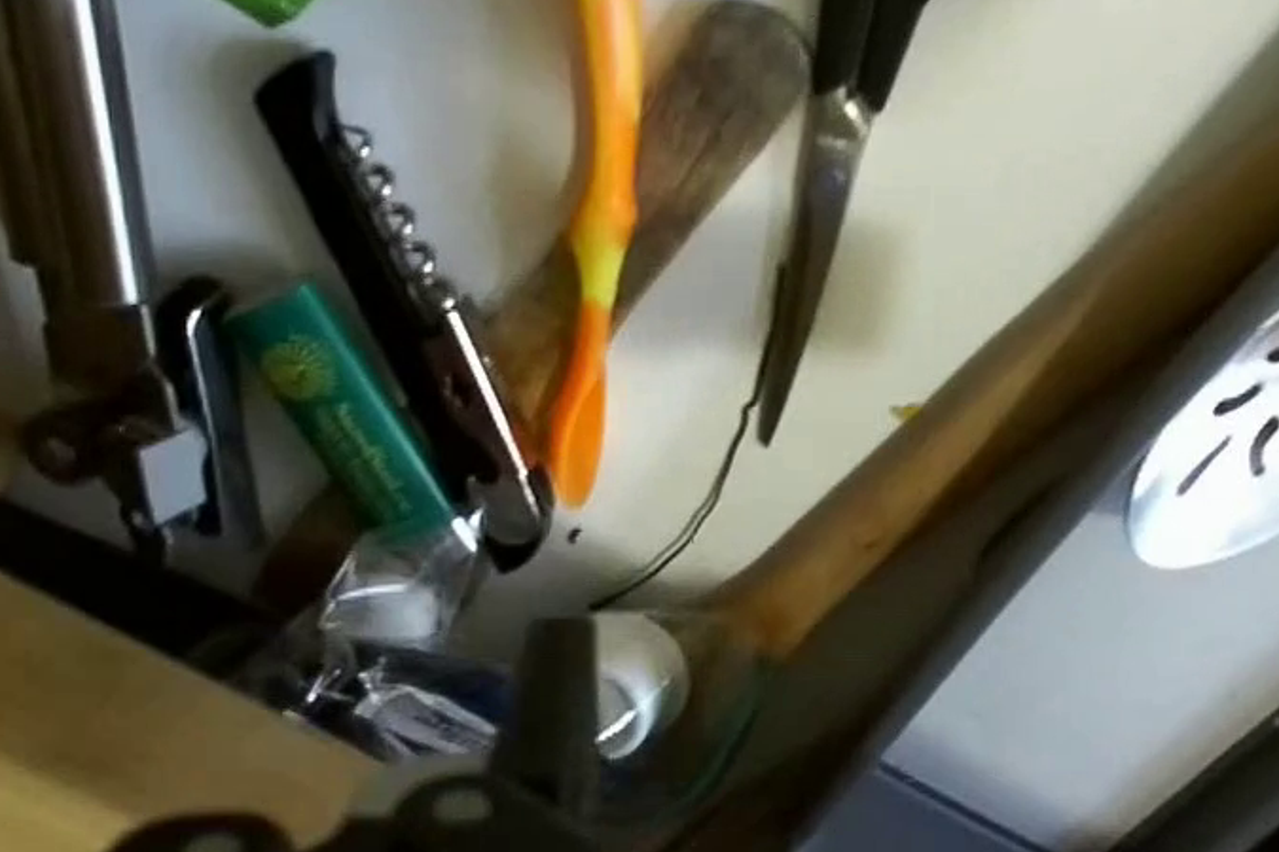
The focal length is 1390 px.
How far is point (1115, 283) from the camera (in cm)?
28.6
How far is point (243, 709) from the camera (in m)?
0.170
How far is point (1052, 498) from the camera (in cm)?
28.8
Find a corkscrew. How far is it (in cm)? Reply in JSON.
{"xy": [417, 317], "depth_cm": 31.4}
